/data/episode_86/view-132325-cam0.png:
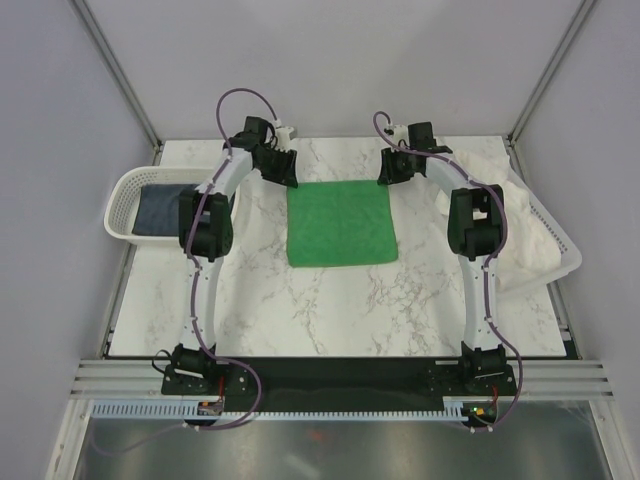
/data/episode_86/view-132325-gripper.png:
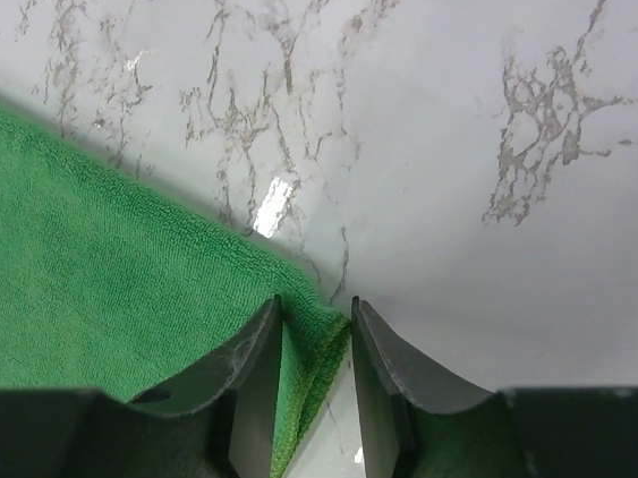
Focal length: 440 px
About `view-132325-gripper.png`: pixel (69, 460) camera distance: 0.032 metres
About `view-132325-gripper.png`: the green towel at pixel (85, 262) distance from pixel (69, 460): 0.163 metres
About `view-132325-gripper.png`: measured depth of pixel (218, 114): 0.160 metres
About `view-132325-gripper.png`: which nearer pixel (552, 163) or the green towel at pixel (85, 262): pixel (552, 163)
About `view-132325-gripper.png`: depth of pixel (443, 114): 0.138 metres
